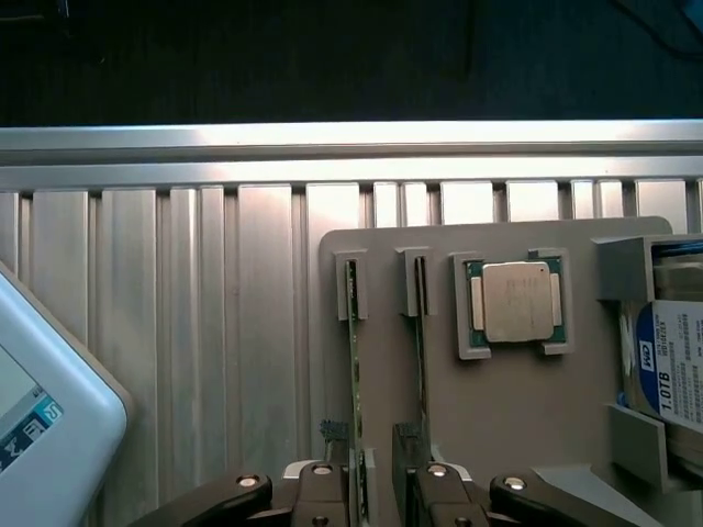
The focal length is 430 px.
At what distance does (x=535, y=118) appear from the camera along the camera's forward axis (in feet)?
3.727

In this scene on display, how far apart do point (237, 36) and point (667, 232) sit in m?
1.151

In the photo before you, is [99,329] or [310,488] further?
[99,329]

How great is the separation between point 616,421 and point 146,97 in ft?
3.962

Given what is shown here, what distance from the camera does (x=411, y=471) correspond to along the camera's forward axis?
111 millimetres

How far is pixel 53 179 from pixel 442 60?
1.095 meters

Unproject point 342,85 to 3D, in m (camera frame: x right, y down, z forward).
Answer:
(-0.022, -0.477, 1.120)

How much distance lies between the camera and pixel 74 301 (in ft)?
0.815

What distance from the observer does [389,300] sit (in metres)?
0.246

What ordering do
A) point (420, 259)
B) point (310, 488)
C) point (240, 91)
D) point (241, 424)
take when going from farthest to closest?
point (240, 91)
point (241, 424)
point (420, 259)
point (310, 488)

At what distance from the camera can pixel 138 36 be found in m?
1.108

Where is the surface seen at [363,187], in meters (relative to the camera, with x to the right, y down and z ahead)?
(0.007, -0.049, 0.261)

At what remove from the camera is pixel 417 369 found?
0.801 ft

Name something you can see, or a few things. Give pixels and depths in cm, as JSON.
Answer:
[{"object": "hard drive", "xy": [672, 379], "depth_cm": 20.6}, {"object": "square silver processor", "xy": [520, 302], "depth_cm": 23.4}]

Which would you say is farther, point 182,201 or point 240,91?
point 240,91

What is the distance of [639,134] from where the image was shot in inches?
10.36

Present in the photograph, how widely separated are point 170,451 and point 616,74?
1.384 meters

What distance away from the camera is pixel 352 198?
0.843 feet
